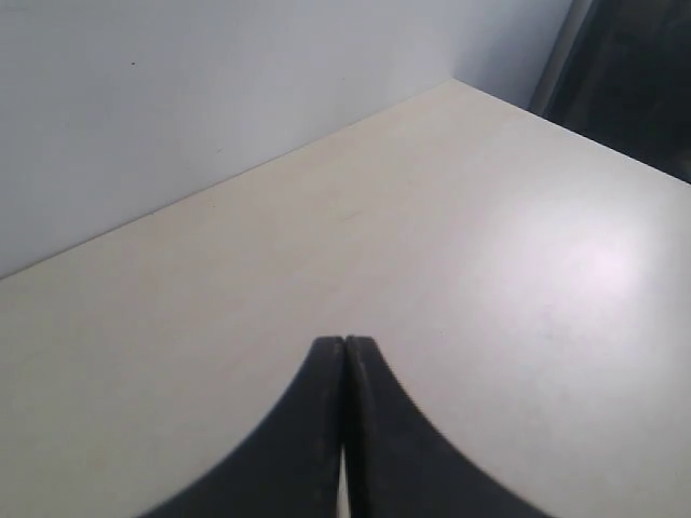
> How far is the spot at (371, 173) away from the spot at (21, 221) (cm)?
39.5 cm.
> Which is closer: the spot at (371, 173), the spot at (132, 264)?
The spot at (132, 264).
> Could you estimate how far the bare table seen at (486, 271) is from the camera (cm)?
57.2 cm.
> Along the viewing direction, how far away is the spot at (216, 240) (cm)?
55.4 cm.
